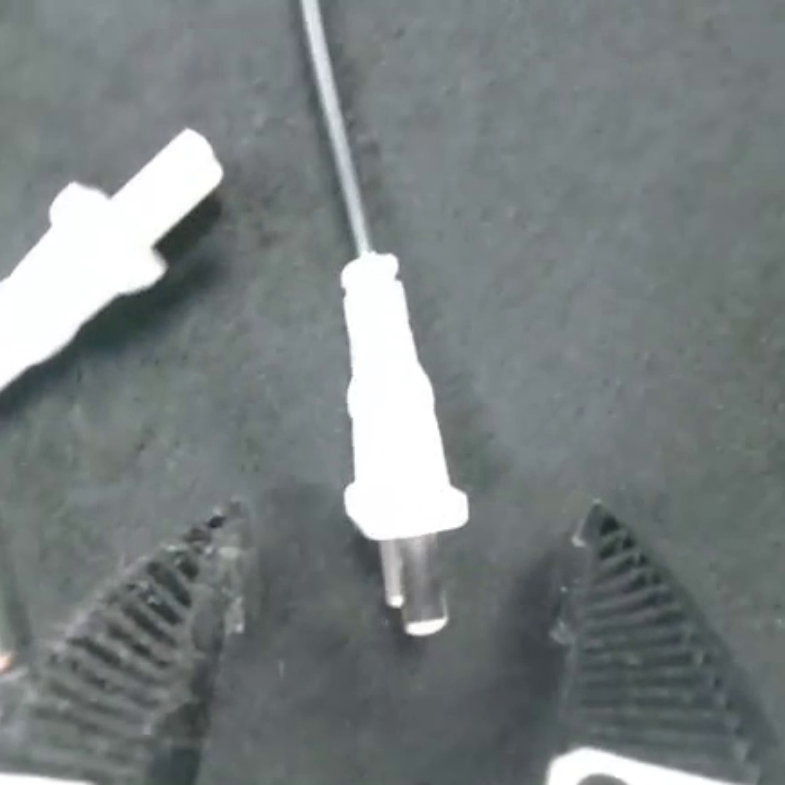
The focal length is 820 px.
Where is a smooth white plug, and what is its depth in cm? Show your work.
Location: (402, 496)
Edge pixels: (342, 285), (416, 536)
Apparent size = sqrt((416 - 342)^2 + (536 - 285)^2) = 262 px
Actual size ≈ 4.0 cm
Depth = focal length * actual size / apparent size = 820 * 4.0 / 262 = 12.5 cm
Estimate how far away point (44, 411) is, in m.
0.127
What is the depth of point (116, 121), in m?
0.121
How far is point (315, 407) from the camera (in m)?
0.131
